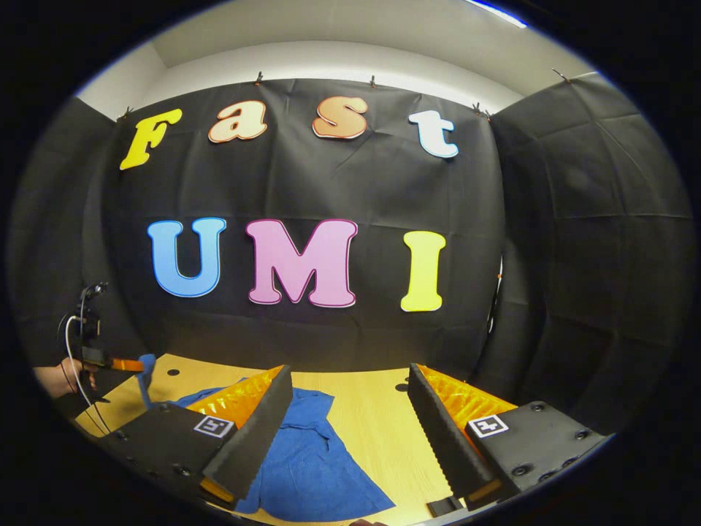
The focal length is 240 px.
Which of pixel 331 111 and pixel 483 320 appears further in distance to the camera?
pixel 483 320

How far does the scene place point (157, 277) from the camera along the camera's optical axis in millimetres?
631

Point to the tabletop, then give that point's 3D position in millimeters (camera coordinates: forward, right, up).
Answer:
[379, 431], at (430, 75, -468)

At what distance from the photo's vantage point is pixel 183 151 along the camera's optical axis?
0.609m

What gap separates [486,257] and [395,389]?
2.125 ft

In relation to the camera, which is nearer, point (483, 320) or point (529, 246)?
point (529, 246)

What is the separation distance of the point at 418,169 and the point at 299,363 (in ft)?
2.967

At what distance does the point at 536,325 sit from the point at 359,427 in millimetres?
728

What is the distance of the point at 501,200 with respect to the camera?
822mm

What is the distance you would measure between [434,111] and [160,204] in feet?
3.969

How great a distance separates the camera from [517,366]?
659mm

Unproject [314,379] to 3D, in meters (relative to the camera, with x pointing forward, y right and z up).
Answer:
(0.709, -0.123, -0.456)

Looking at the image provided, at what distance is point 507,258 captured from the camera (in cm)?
81.0

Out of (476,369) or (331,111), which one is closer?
(331,111)

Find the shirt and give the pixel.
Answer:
(306, 467)

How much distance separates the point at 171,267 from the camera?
2.097ft

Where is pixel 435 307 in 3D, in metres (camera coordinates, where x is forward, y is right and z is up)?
(0.779, 0.303, -0.176)

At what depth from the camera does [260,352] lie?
28.74 inches

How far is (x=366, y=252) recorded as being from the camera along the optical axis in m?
0.728
